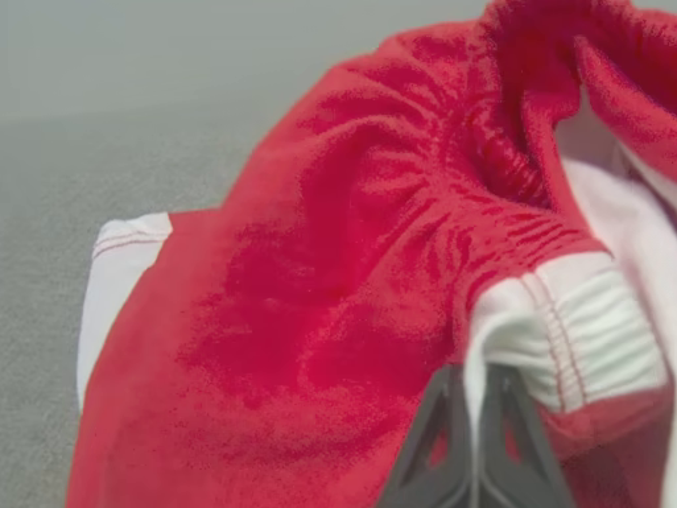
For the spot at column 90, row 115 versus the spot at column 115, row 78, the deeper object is the spot at column 115, row 78.
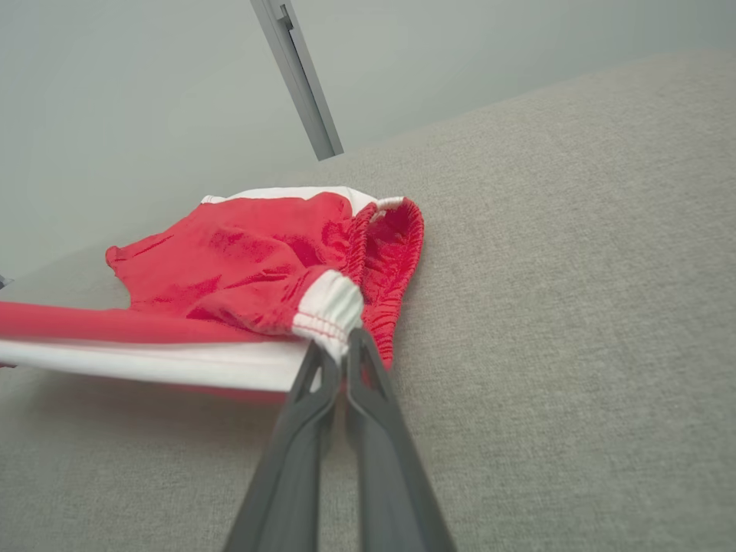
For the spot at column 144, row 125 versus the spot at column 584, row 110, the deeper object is the spot at column 144, row 125.
